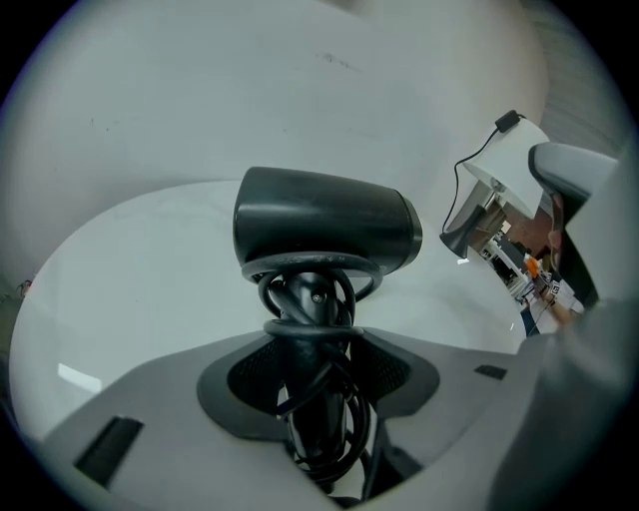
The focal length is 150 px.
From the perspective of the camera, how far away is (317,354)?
3.21 inches

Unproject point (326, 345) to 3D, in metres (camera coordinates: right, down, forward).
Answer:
(0.004, 0.054, 0.082)

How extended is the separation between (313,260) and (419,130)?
57.4cm

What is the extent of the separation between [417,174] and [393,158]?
0.144 meters

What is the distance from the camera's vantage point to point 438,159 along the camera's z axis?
433 mm

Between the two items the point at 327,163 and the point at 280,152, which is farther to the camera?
the point at 327,163

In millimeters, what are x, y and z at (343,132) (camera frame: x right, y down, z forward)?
(61, -311, 316)

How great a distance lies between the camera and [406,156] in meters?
0.403

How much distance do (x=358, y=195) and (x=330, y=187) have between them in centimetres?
1.8

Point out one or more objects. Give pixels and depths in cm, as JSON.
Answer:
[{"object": "black hair dryer", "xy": [324, 231], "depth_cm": 8.3}]

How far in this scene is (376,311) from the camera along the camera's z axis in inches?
7.09

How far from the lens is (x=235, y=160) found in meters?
0.291

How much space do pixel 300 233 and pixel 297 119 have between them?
0.351m

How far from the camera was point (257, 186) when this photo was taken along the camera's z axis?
7.9 centimetres

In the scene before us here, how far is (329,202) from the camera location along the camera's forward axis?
8.3cm

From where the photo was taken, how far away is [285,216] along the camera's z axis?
77 millimetres

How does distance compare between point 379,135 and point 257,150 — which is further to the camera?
point 379,135

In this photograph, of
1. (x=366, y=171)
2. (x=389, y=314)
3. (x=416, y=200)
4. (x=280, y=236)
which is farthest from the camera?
(x=416, y=200)
